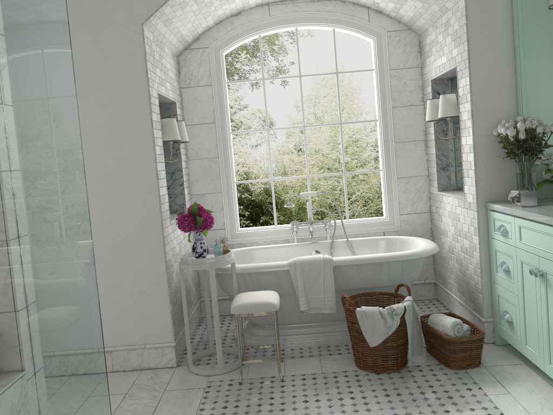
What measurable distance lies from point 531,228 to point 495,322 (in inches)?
41.9

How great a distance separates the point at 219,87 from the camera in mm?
4942

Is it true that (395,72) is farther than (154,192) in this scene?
Yes

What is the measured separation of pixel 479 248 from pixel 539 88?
1312 mm

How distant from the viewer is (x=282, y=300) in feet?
13.4

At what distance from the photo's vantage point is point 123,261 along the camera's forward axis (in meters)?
3.85

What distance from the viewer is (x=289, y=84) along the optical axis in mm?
9972

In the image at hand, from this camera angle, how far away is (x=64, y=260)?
2.28m

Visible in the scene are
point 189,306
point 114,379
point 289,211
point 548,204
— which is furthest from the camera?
point 289,211

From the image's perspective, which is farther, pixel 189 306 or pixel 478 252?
pixel 189 306

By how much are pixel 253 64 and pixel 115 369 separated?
7323mm

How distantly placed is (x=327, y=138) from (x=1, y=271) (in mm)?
8617

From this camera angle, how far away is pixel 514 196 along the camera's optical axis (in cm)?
341

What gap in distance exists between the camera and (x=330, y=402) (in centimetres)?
315

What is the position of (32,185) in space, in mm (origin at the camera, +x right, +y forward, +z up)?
(-1044, 2044, 7)

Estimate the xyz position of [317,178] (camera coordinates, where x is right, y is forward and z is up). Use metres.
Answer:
(0.87, 10.09, 0.18)

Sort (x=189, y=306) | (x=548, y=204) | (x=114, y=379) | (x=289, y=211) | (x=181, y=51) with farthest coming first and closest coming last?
1. (x=289, y=211)
2. (x=181, y=51)
3. (x=189, y=306)
4. (x=114, y=379)
5. (x=548, y=204)

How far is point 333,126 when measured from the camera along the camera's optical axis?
10.0 metres

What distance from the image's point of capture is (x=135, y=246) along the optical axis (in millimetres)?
3836

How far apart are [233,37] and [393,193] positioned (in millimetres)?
2311

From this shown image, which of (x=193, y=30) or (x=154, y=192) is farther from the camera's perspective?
(x=193, y=30)

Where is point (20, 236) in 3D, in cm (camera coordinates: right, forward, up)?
(-103, 192, -20)

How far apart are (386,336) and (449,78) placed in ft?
8.54
